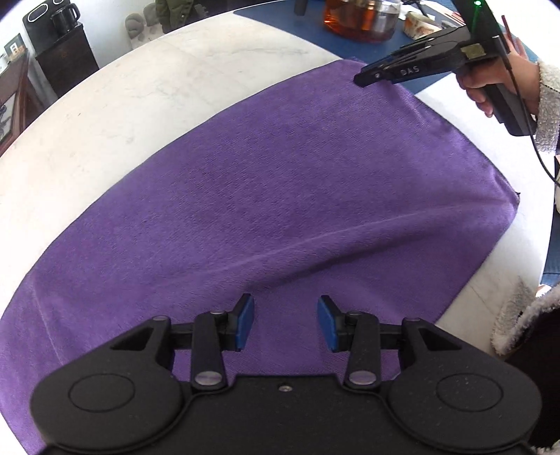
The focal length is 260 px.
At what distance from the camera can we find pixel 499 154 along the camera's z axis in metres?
0.249

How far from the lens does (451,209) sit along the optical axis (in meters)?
0.204

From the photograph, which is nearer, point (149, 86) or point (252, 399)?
point (252, 399)

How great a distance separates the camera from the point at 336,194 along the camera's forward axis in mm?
200

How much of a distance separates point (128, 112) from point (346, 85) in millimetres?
252

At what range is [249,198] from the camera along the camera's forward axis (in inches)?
7.59

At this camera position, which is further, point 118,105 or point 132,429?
point 118,105

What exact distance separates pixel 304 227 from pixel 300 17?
426 millimetres

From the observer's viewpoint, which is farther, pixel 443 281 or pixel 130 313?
pixel 443 281

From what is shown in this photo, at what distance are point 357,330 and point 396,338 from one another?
2.0cm

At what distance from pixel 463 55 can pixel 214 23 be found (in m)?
0.402

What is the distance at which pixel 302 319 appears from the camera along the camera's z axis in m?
0.163

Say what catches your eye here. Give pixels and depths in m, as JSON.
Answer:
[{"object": "purple ribbed towel", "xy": [280, 196], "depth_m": 0.195}]

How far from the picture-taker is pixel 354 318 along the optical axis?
0.331ft

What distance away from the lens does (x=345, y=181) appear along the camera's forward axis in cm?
20.5

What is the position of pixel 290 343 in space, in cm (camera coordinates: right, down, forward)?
(0.3, 6.6, 15.6)

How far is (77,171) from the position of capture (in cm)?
19.7

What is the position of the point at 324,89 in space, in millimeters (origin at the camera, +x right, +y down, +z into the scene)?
(44, -166, 253)
